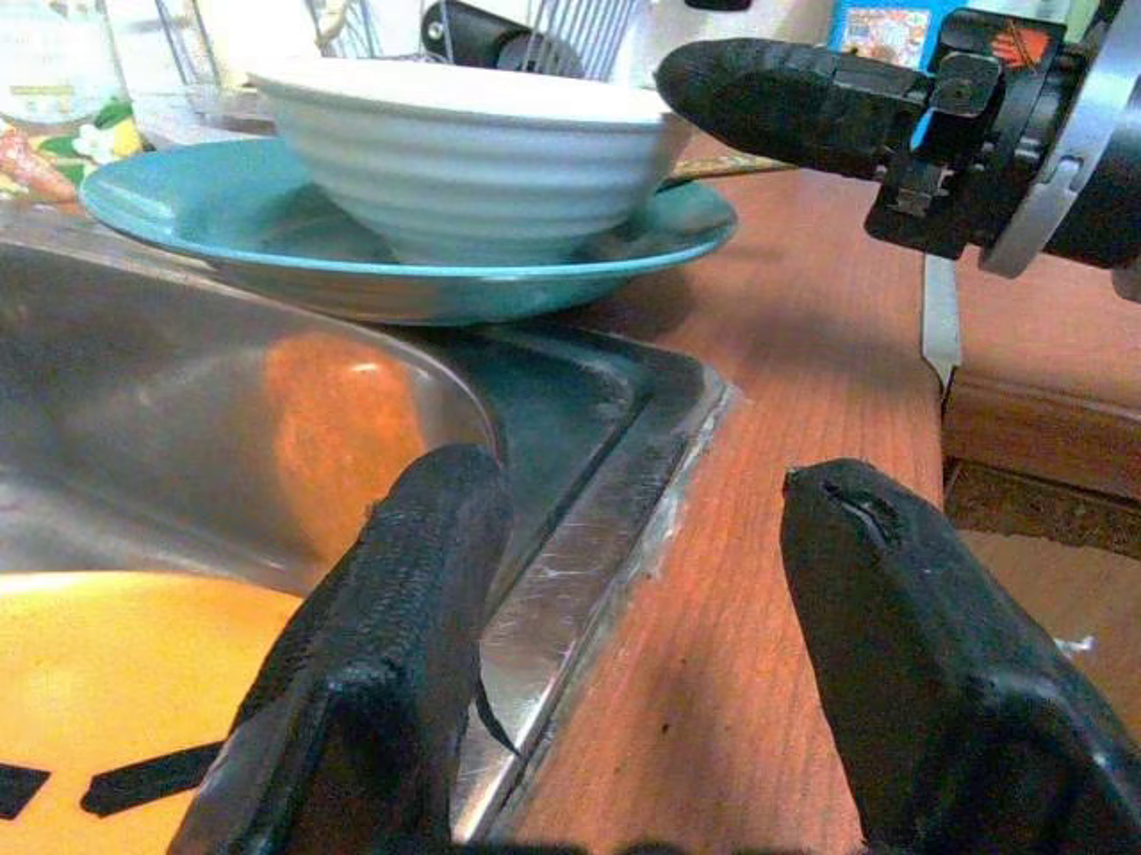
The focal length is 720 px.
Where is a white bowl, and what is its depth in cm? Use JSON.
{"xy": [473, 164], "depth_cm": 20.6}
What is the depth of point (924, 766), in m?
0.064
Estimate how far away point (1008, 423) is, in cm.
26.8
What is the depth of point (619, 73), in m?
0.625
